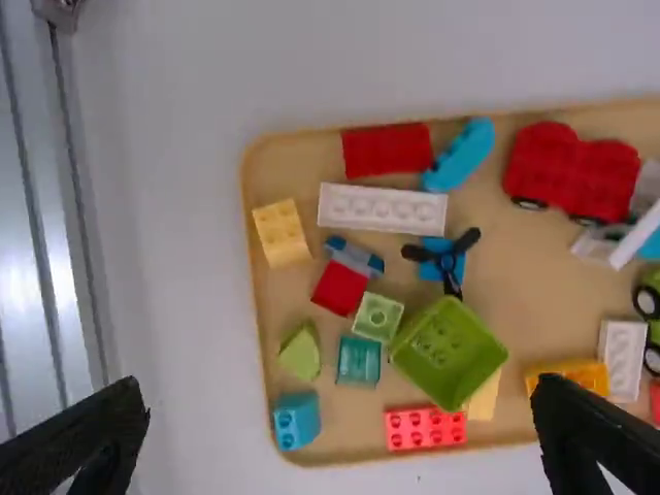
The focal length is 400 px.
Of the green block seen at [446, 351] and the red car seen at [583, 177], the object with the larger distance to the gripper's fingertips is the red car.
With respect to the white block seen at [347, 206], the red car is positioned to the right in the frame.
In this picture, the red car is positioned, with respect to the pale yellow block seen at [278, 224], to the right.
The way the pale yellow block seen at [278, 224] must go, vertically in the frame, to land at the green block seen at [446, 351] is down.
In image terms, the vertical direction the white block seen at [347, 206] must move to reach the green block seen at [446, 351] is down.
